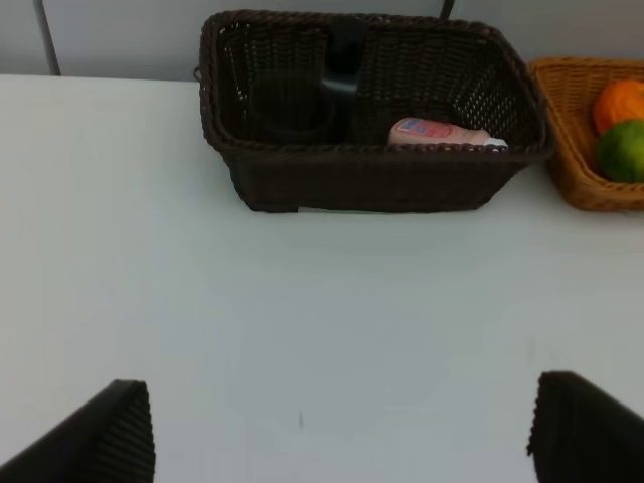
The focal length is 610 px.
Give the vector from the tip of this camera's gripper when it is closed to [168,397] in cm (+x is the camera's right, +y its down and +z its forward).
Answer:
(-11.5, 7.7, 30.9)

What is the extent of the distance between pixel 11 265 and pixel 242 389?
20.6 cm

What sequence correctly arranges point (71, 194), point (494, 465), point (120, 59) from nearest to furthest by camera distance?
point (494, 465)
point (71, 194)
point (120, 59)

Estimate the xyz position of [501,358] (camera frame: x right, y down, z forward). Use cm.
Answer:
(13.9, 9.0, 48.8)

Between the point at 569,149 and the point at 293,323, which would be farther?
the point at 569,149

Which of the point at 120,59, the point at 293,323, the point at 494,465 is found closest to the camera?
the point at 494,465

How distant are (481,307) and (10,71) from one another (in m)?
0.518

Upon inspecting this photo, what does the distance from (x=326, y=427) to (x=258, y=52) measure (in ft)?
1.176

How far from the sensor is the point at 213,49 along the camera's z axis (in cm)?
52.7

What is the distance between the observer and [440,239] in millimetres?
551

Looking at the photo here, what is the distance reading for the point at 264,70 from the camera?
1.987 ft

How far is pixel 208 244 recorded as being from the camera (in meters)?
0.515

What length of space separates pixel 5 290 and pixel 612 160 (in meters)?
0.524

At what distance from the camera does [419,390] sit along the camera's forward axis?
46.2 cm

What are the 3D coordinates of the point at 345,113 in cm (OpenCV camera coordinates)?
(1.6, -11.3, 52.4)

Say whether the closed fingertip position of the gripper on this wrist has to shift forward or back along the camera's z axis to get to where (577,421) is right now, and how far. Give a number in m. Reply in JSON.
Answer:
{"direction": "back", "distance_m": 0.021}

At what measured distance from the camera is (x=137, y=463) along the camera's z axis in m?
0.113

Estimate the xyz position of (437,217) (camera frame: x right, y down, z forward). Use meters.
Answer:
(0.102, -0.026, 0.566)

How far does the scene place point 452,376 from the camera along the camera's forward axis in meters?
0.472

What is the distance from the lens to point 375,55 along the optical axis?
60.4 centimetres

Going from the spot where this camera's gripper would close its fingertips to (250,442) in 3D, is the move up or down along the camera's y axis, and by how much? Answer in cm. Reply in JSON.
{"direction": "down", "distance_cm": 10.5}

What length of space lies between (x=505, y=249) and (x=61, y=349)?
0.377 metres

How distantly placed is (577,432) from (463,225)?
471 mm

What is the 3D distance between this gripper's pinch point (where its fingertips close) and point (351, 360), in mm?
351

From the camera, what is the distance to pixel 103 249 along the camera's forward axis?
497 millimetres

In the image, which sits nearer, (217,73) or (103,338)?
(103,338)

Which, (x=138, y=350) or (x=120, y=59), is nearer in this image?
(x=138, y=350)
